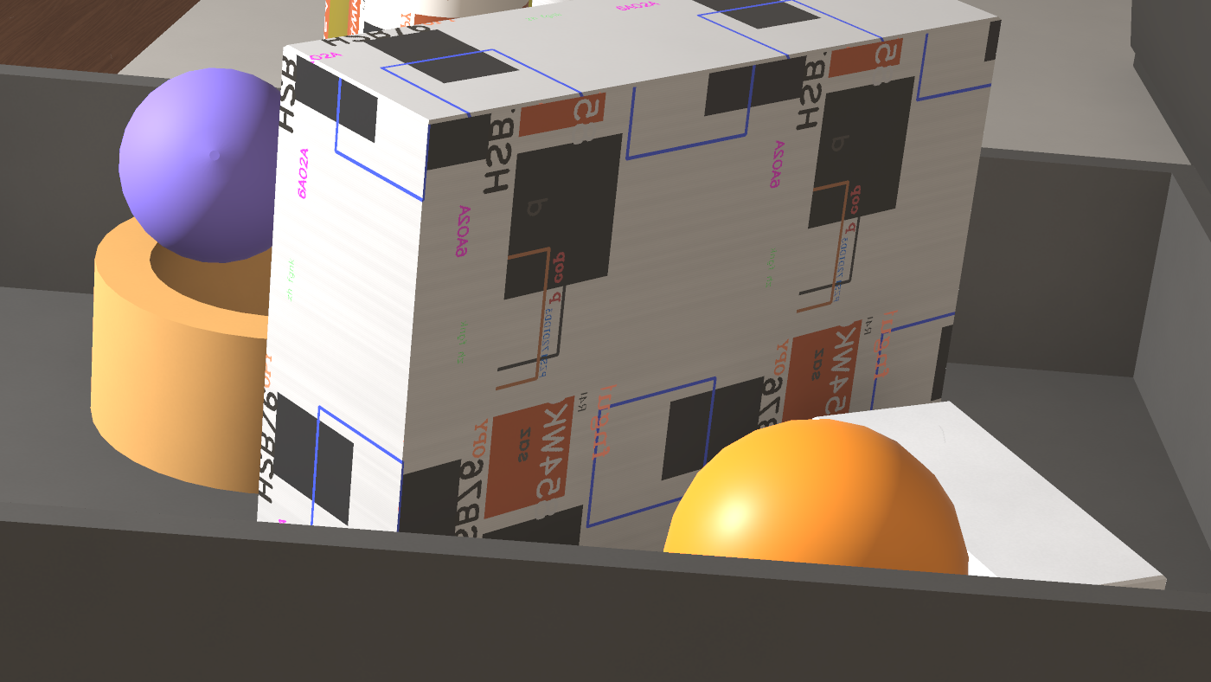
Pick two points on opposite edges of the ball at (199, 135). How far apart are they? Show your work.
Actual size: about 5.4 cm
Opposite edges: (192, 258), (203, 69)
Size in the image = sqrt((203 - 192)^2 + (258 - 69)^2) = 189 px
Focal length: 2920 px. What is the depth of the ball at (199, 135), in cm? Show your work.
Distance from the camera = focal length * actual size / size in the image = 2920 * 5.4 / 189 = 83.4 cm
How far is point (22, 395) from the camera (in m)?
0.867
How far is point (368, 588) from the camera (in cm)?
65.4
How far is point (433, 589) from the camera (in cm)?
65.5
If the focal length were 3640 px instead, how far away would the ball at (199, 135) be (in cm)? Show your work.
Distance from the camera = focal length * actual size / size in the image = 3640 * 5.4 / 189 = 104.0 cm
